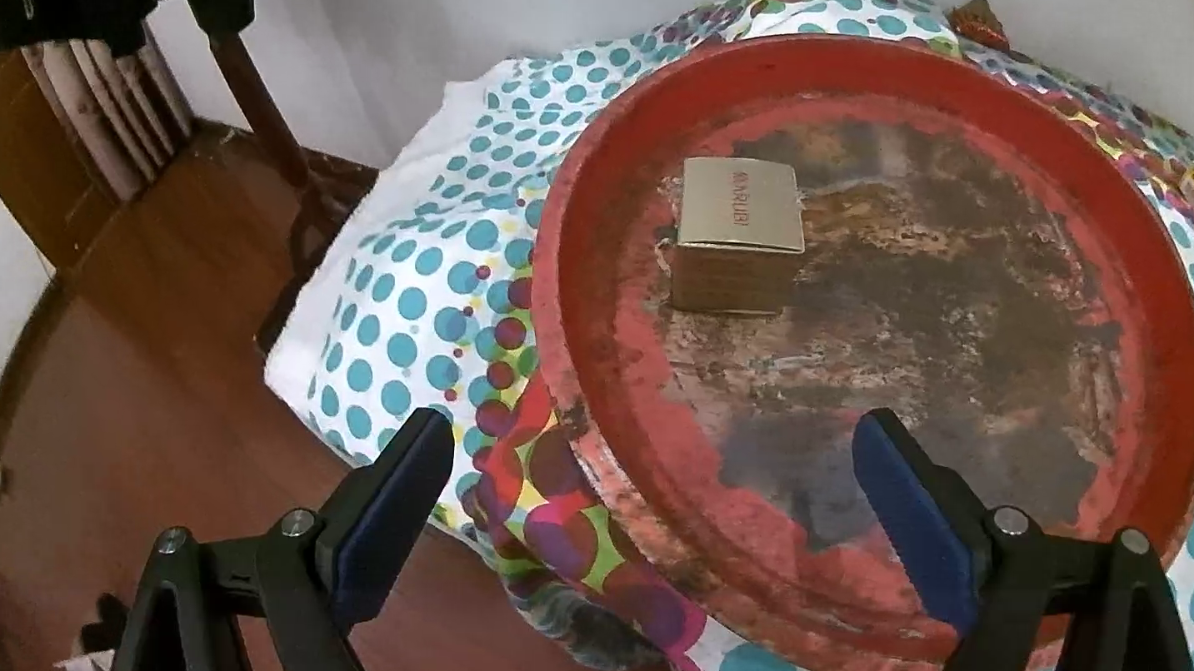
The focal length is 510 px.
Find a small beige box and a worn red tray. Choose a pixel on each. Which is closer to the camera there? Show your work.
Small beige box: at (740, 221), depth ≈ 17.7 cm
Worn red tray: at (990, 285), depth ≈ 20.7 cm
Compare the depths: 17.7 < 20.7
Closer: small beige box
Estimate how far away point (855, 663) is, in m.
0.092
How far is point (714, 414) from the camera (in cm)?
17.8
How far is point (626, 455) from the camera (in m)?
0.164
